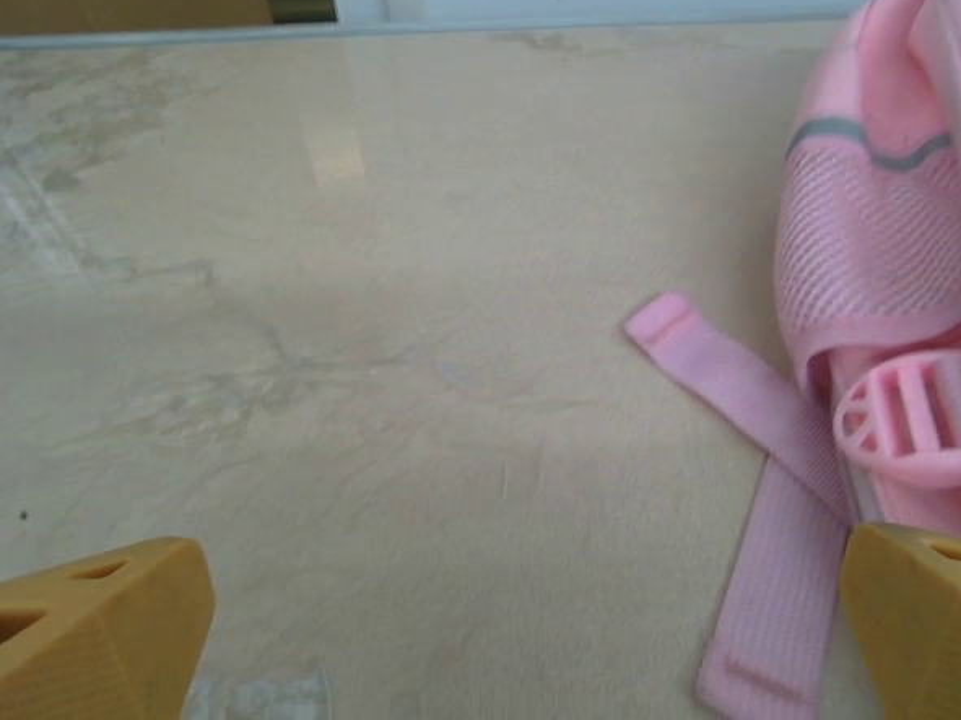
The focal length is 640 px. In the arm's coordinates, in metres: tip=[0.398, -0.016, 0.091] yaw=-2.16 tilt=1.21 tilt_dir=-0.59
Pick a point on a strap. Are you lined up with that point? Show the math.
Strap: pixel (781, 493)
Going straight down, the gripper lands at: (513, 691)
Gap right in the image ≈ 0.077 m
Gap up in the image ≈ 0.052 m
Image right, in the arm's axes = (cos(yaw), sin(yaw)) = (cos(-2.16), sin(-2.16)) = (-0.556, -0.831)
Image up, in the arm's axes = (-sin(yaw), cos(yaw)) = (0.831, -0.556)
Move = gap right * image right + gap up * image up = 0.077 * (-0.556, -0.831) + 0.052 * (0.831, -0.556) = (0.000, -0.093) m
Target = tip + move = (0.398, -0.016) + (0.000, -0.093) = (0.398, -0.109) m
Length of the move = sqrt(0.000^2 + (-0.093)^2) = 0.093 m
Lined up (within 0.02 m)? 0.093 >= 0.02, so no
